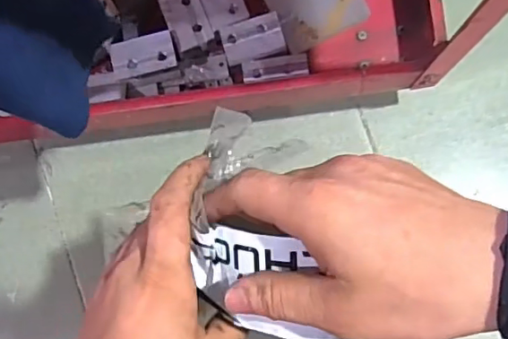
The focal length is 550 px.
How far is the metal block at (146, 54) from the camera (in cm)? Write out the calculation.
Edge pixels: (111, 64), (175, 48)
Real size ~ 7.3 cm
Size in pixels = sqrt((175 - 111)**2 + (64 - 48)**2) = 66 px
Depth = focal length * real size / size in pixels = 550 * 7.3 / 66 = 60.8 cm
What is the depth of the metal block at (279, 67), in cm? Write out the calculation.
Edge pixels: (241, 73), (309, 62)
Real size ~ 7.5 cm
Size in pixels = sqrt((309 - 241)**2 + (73 - 62)**2) = 69 px
Depth = focal length * real size / size in pixels = 550 * 7.5 / 69 = 59.8 cm
